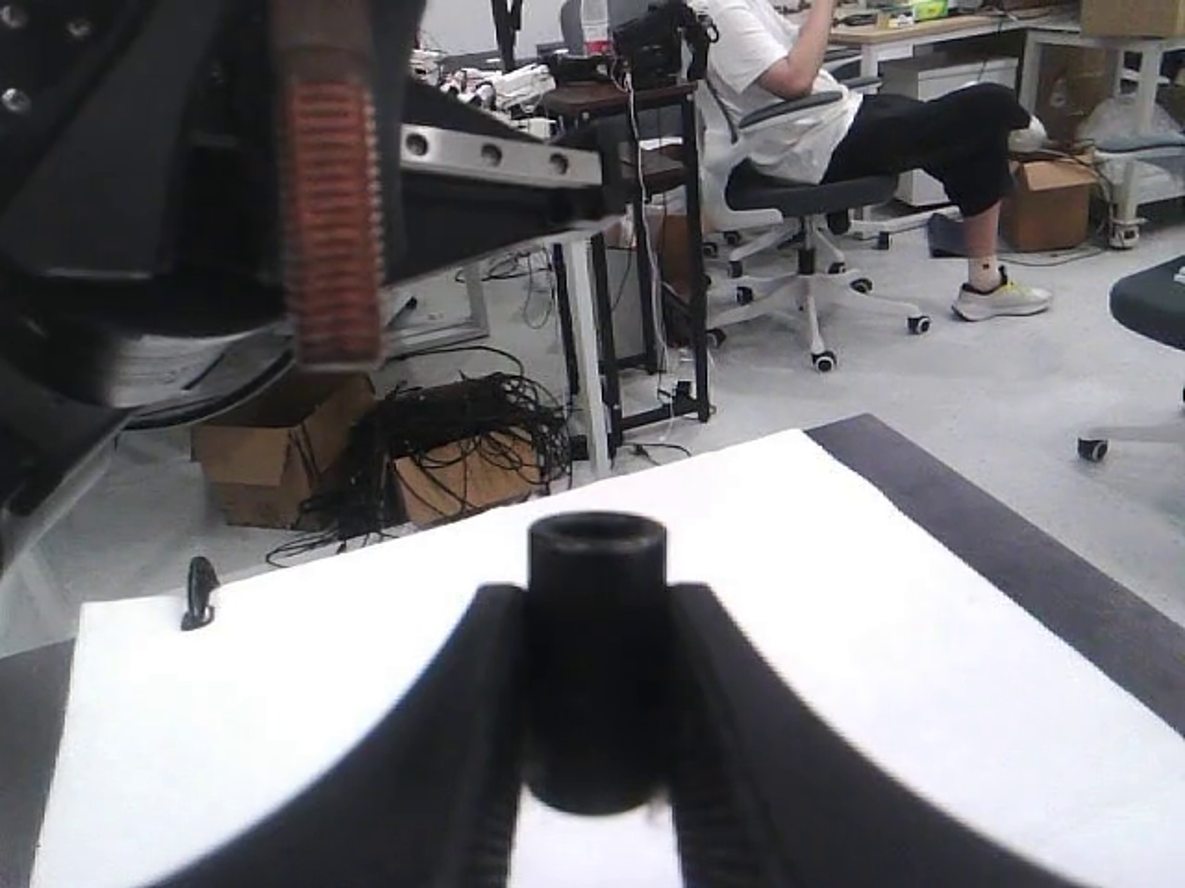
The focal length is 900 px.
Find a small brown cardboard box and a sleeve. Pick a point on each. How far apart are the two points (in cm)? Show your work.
Small brown cardboard box: pixel (265, 454), depth: about 200.7 cm
Sleeve: pixel (747, 47), depth: about 218.0 cm
Gap in the image plane: about 145.6 cm
Depth gap = 218.0 - 200.7 = 17.3 cm
Straight-line distance = sqrt(gap in the image plane^2 + depth gap^2) = sqrt(145.6^2 + 17.3^2) = 146.6 cm
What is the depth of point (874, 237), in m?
3.341
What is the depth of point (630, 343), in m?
2.589
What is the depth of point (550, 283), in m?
3.358
